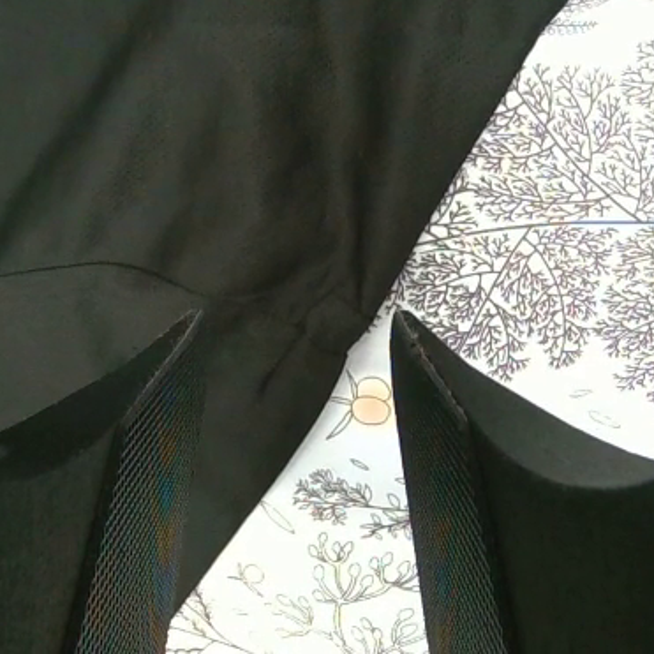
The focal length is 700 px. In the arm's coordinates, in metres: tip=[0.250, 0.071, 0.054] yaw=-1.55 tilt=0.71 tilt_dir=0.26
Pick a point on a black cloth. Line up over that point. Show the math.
Black cloth: at (94, 73)
Spot straight below the gripper: (330, 279)
Error right in the image ≈ -0.066 m
Error up in the image ≈ 0.055 m
Image right, in the arm's axes = (cos(yaw), sin(yaw)) = (cos(-1.55), sin(-1.55)) = (0.021, -1.000)
Image up, in the arm's axes = (-sin(yaw), cos(yaw)) = (1.000, 0.021)
Move = error right × image right + error up × image up = -0.066 × (0.021, -1.000) + 0.055 × (1.000, 0.021) = (0.054, 0.067) m
New position = tip + move = (0.250, 0.071) + (0.054, 0.067) = (0.304, 0.138) m
Distance to move = √(0.054² + 0.067²) = 0.086 m
Lined up already (within 0.02 m)? 0.086 ≥ 0.02, so no
